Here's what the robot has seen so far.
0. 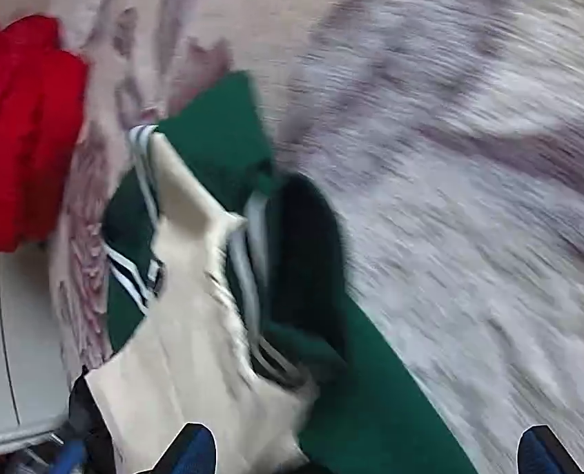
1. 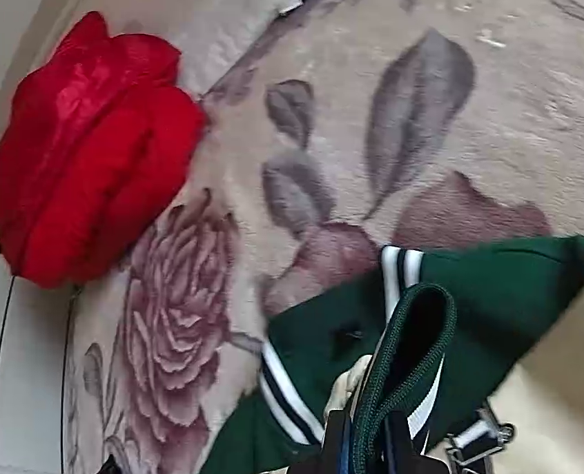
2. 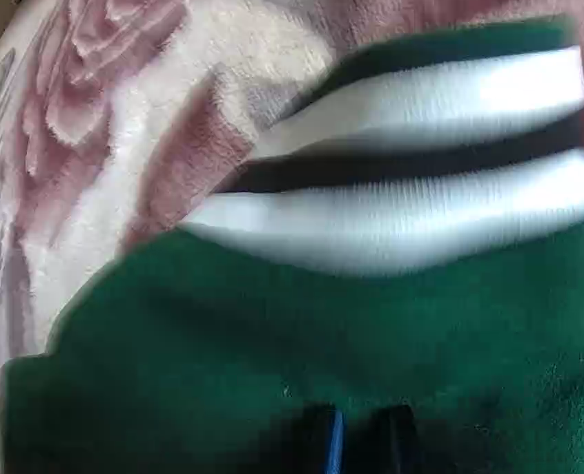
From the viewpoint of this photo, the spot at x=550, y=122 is 101 millimetres away.
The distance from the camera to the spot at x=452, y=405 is 95 millimetres.
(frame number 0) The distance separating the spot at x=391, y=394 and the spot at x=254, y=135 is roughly 191 millimetres.
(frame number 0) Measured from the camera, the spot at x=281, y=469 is 238 millimetres away.
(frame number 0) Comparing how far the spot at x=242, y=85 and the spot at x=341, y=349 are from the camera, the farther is the spot at x=242, y=85.
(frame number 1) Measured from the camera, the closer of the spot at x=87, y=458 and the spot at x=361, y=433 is the spot at x=361, y=433.
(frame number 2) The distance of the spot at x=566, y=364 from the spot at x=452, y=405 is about 32 millimetres.
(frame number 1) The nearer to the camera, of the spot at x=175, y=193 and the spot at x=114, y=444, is the spot at x=114, y=444.
